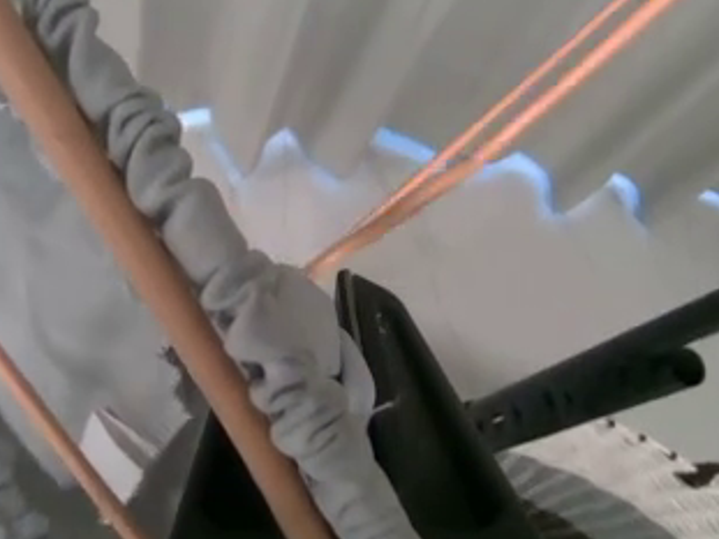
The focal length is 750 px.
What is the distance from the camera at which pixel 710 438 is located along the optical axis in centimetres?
138.6

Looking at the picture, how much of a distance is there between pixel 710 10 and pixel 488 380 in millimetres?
607

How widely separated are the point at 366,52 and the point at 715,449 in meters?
0.917

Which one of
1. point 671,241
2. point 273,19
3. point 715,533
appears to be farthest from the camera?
point 671,241

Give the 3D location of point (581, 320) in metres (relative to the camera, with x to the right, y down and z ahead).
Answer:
(0.384, 0.092, 1.388)

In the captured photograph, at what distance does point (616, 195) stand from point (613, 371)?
1086mm

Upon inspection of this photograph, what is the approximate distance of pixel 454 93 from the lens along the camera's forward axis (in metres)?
1.222

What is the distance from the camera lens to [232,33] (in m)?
1.062

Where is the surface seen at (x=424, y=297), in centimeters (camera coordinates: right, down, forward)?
(10.4, 4.8, 129.6)

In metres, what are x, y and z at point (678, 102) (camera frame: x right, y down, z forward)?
(0.462, -0.242, 1.193)

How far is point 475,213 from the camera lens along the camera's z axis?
1.401 metres

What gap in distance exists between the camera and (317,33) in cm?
103.1

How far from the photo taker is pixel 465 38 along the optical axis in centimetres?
109.7

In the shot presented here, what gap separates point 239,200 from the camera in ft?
4.100

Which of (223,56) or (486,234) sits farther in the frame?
(486,234)

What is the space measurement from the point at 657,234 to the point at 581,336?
0.971 feet

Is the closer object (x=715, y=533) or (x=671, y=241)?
(x=715, y=533)

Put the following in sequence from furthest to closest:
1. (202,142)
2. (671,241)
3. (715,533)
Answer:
(671,241)
(202,142)
(715,533)

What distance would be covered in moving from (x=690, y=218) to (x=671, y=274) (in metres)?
0.137

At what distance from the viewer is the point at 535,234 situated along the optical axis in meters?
1.428

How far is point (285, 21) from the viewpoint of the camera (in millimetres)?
978

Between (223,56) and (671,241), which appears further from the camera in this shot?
(671,241)

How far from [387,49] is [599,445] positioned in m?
0.585
